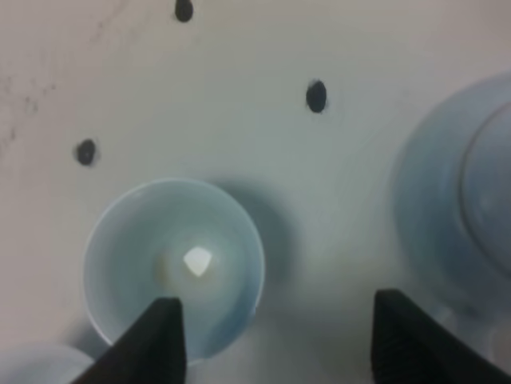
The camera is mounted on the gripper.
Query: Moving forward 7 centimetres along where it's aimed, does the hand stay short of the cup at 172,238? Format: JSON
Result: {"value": false}
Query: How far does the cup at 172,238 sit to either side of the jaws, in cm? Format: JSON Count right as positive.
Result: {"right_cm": -3}
